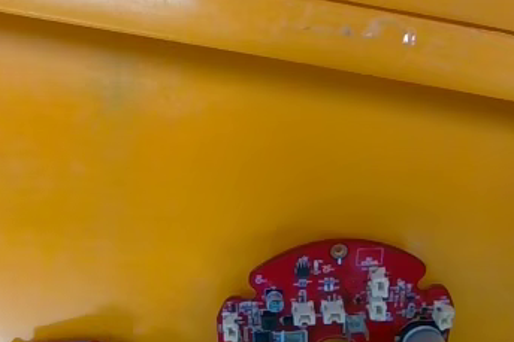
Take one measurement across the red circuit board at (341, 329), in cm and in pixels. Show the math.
True size ≈ 8.8 cm
Endpoints: (218, 329), (447, 329)
Apparent size = 447 − 218 = 229 px
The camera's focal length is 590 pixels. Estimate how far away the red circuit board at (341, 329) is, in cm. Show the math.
Distance from the camera = focal length × true size / apparent size = 590 × 8.8 / 229 = 22.7 cm
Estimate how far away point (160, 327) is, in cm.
24.1
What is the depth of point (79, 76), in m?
0.205
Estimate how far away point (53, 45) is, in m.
0.201
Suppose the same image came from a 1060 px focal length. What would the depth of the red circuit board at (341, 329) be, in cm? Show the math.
Distance from the camera = focal length × true size / apparent size = 1060 × 8.8 / 229 = 40.7 cm
